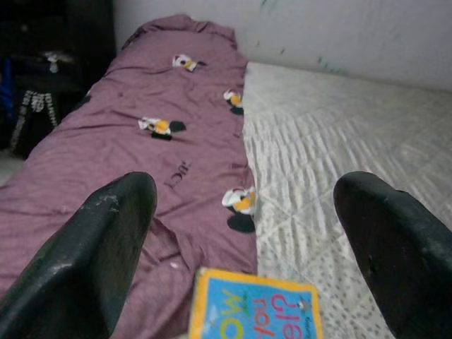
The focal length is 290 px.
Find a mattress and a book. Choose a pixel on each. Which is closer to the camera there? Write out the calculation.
Mattress: at (318, 127), depth ≈ 91.8 cm
Book: at (236, 305), depth ≈ 40.3 cm
Compare the depths: 40.3 < 91.8
Closer to the camera: book
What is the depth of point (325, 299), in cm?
46.2
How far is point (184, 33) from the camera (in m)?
1.20
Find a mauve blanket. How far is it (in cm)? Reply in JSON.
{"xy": [201, 227], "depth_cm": 51.2}
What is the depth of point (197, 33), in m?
1.22
